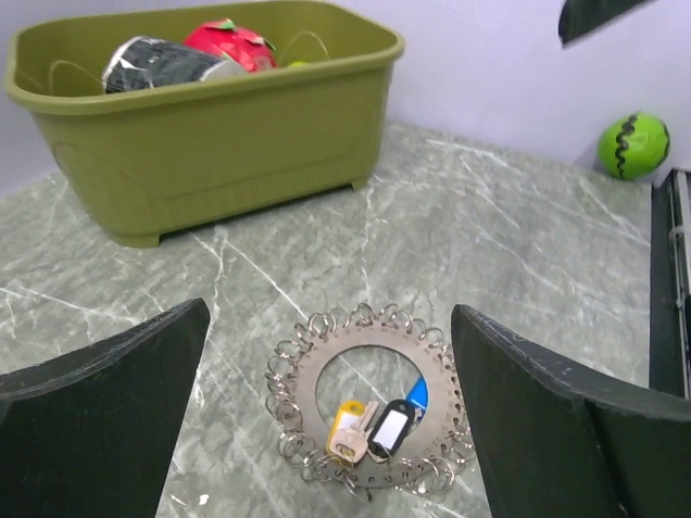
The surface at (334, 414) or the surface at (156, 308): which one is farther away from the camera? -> surface at (156, 308)
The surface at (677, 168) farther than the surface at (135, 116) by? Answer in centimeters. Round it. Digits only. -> 25
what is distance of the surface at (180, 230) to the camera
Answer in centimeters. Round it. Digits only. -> 47
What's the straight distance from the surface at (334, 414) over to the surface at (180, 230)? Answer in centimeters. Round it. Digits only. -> 28
